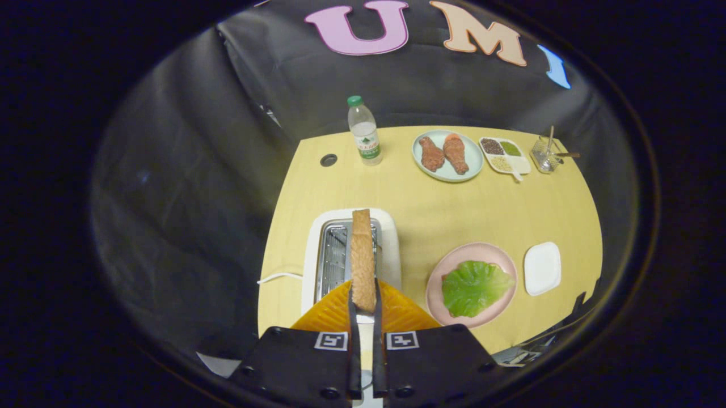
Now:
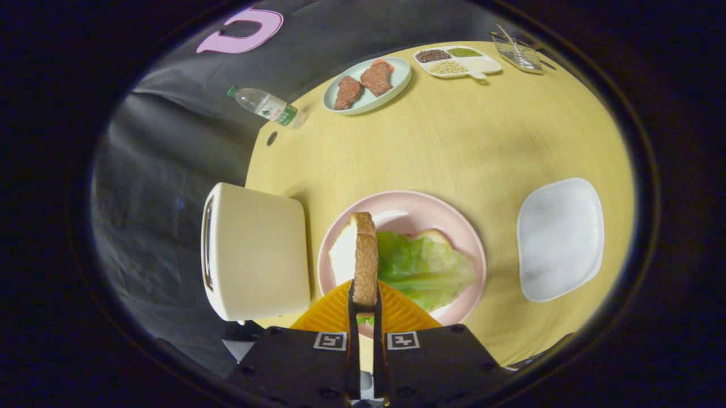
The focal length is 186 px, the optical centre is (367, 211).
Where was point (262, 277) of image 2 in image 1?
hidden
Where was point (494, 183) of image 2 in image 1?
[516, 244]
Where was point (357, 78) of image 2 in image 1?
[438, 145]
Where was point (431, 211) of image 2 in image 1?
[494, 255]
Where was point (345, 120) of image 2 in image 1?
[429, 181]
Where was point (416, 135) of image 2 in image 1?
[481, 210]
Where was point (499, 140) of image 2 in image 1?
[520, 222]
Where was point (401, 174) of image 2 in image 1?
[473, 232]
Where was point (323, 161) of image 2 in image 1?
[410, 208]
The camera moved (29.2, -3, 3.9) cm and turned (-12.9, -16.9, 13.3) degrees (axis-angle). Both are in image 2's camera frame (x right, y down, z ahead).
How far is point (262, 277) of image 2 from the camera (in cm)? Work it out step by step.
Match in image 1: hidden, so can't triangulate
Depth by eye ≈ 21.4 cm
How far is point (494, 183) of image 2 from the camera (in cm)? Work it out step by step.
Match in image 1: (516, 244)
Lens distortion: too large to triangulate
Depth by eye ≈ 17.6 cm
